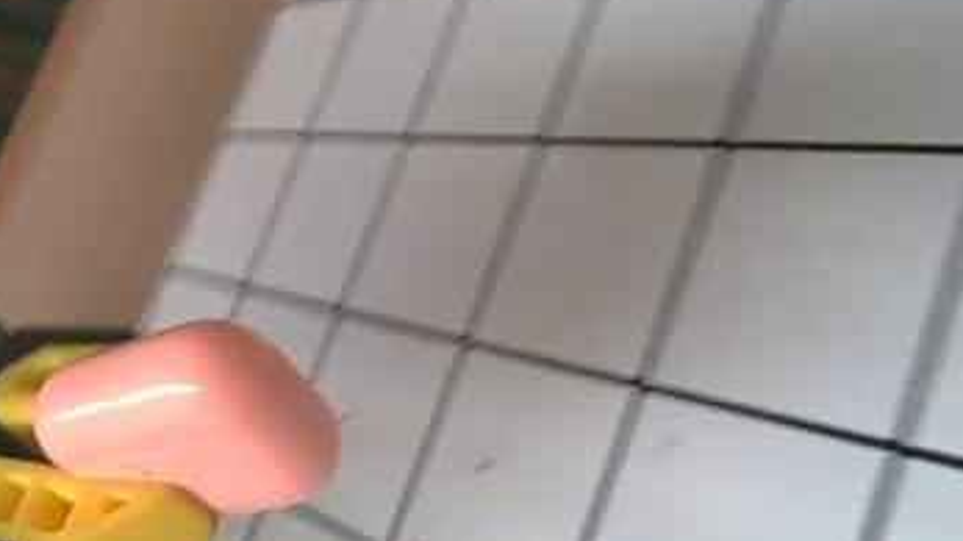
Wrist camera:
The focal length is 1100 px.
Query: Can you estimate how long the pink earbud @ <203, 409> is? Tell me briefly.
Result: Roughly 57 millimeters.
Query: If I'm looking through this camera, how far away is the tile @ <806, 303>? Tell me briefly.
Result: About 375 millimeters.
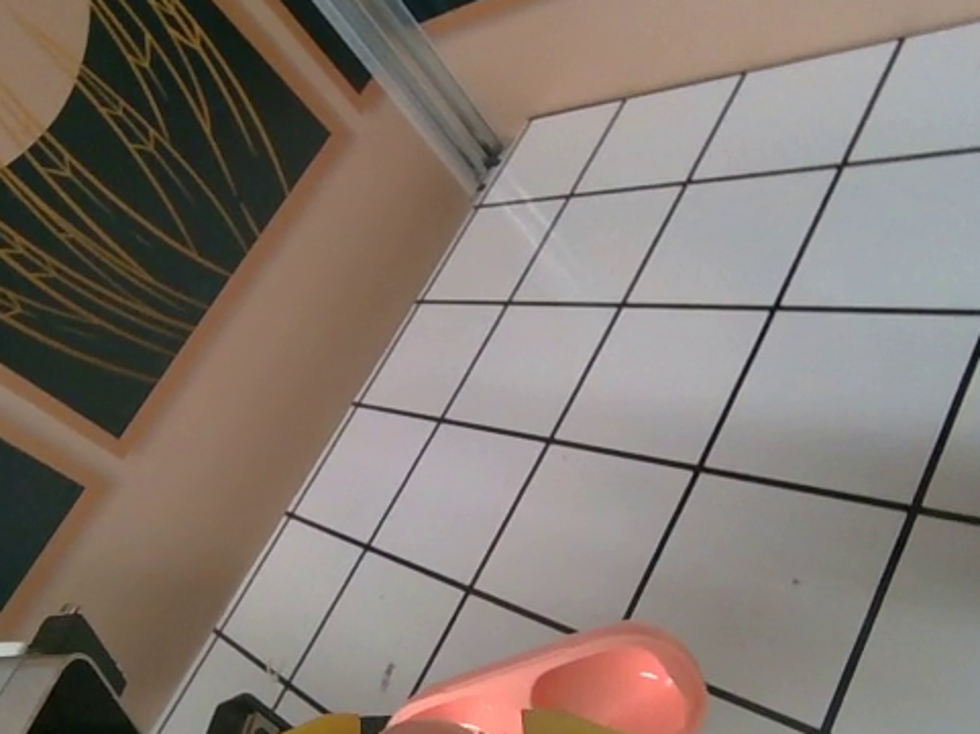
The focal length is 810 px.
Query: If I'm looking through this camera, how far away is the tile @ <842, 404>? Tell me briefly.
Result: About 370 millimeters.
